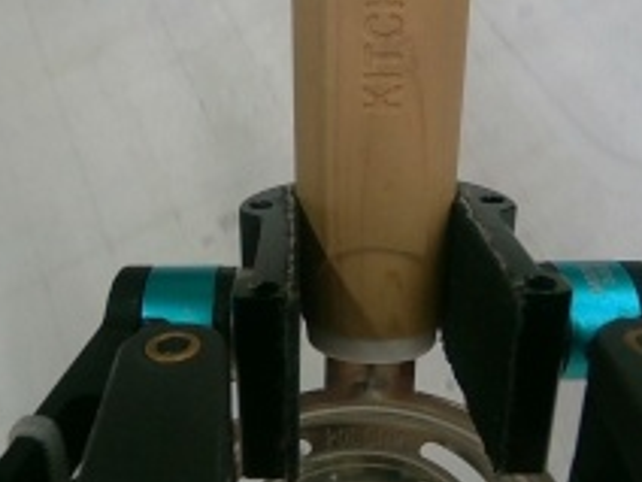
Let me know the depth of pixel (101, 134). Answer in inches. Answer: 9.0 in
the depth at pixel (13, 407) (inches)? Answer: 7.8 in
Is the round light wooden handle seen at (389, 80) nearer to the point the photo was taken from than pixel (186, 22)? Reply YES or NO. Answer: YES
